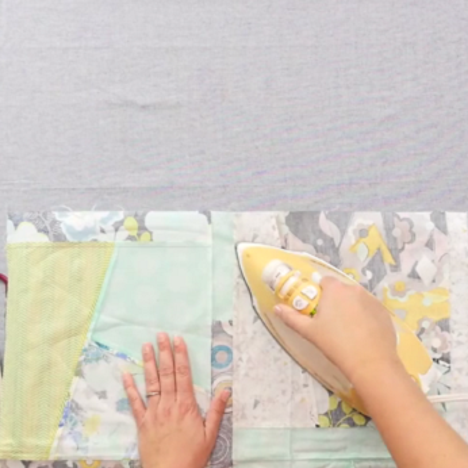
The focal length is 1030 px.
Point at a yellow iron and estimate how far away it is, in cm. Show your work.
Position in the image: (305, 298)
Edge pixels: (237, 253), (426, 391)
Size in pixels = sqrt((426 - 237)^2 + (391 - 253)^2) = 234 px
True size ≈ 26.5 cm
Depth = focal length * true size / size in pixels = 1030 * 26.5 / 234 = 116.6 cm
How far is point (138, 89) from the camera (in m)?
1.359
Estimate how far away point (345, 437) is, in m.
1.168
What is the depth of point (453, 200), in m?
1.361
